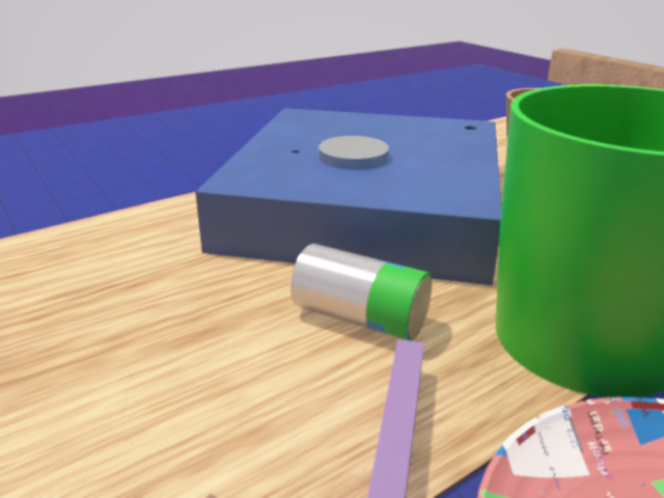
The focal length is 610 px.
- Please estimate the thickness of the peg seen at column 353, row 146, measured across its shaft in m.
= 0.045
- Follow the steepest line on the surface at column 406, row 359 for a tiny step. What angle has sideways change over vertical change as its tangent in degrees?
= 90
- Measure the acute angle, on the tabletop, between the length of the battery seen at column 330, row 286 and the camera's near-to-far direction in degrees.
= 62
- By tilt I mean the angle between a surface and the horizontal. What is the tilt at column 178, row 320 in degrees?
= 0
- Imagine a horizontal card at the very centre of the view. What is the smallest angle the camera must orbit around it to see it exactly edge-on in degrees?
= 28
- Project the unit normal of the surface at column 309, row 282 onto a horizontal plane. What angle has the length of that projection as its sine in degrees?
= 66
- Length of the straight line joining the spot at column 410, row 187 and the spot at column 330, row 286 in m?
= 0.096
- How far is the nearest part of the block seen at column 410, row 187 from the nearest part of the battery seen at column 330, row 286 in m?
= 0.023
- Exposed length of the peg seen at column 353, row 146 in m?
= 0.007
